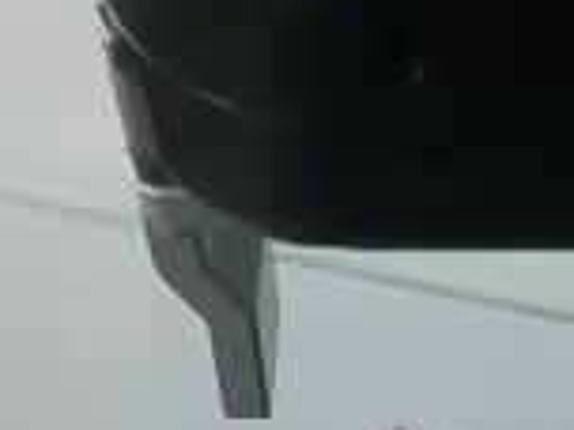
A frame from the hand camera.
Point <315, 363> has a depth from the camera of 1.2 m.
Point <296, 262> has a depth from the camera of 1.2 m.
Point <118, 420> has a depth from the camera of 1.3 m.
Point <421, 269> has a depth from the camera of 1.2 m.
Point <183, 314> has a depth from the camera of 1.3 m.
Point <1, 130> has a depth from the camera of 1.6 m.
